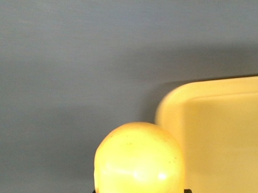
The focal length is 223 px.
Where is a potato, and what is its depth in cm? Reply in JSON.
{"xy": [138, 175], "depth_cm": 11.9}
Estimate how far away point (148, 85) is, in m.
0.222
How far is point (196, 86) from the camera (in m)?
0.202
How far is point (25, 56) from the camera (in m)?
0.209
